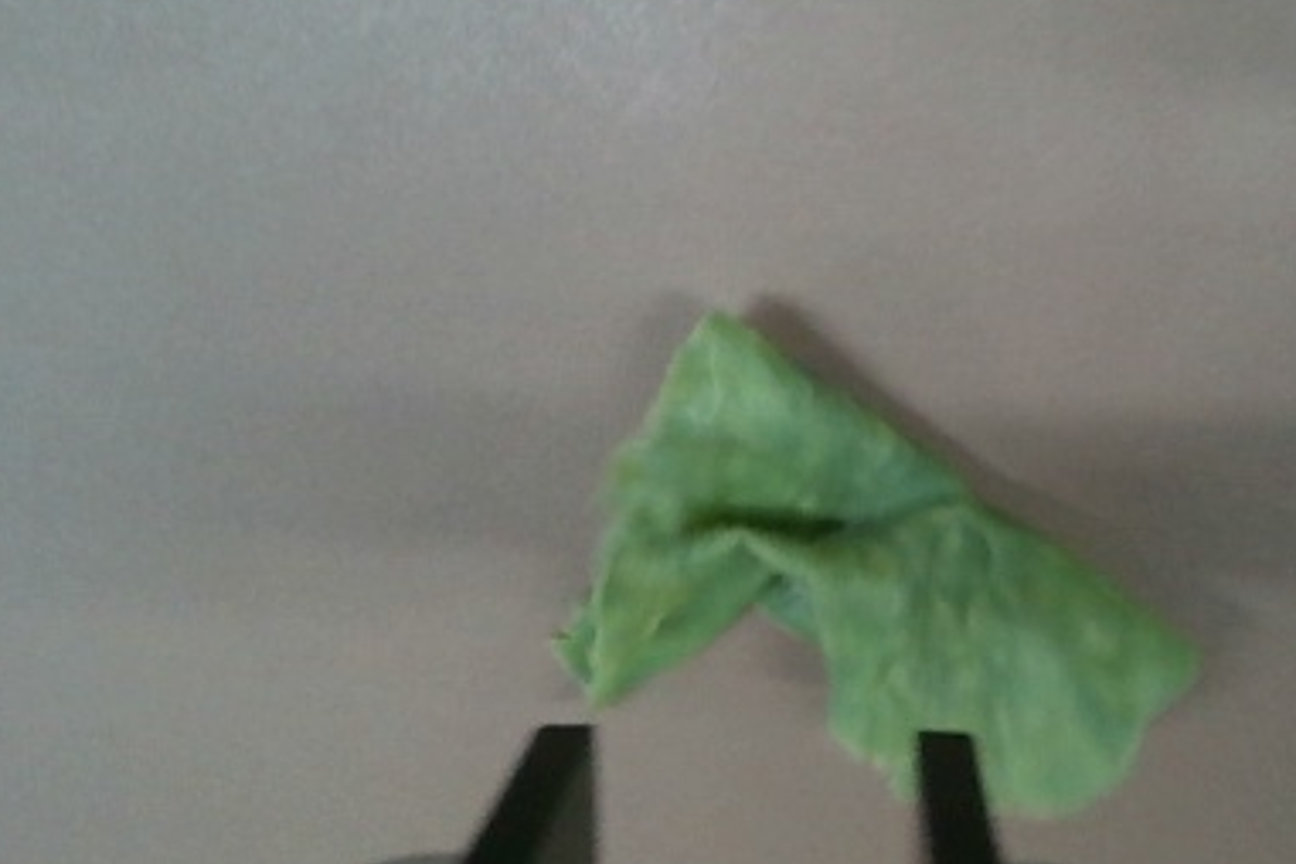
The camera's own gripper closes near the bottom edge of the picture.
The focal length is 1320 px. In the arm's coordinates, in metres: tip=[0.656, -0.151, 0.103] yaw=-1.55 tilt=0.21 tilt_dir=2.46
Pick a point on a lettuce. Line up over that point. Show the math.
Lettuce: pixel (858, 583)
Spot straight below the gripper: (837, 572)
Gap right in the picture ≈ 0.004 m
Gap up in the picture ≈ -0.002 m
Picture right, in the arm's axes = (cos(yaw), sin(yaw)) = (cos(-1.55), sin(-1.55)) = (0.021, -1.000)
Picture up, in the arm's axes = (-sin(yaw), cos(yaw)) = (1.000, 0.021)
Move = gap right * picture right + gap up * picture up = 0.004 * (0.021, -1.000) + (-0.002) * (1.000, 0.021) = (-0.002, -0.004) m
Target = tip + move = (0.656, -0.151) + (-0.002, -0.004) = (0.654, -0.155) m
Length of the move = sqrt((-0.002)^2 + (-0.004)^2) = 0.004 m
Lined up before moving (within 0.02 m)? 0.004 < 0.02, so yes
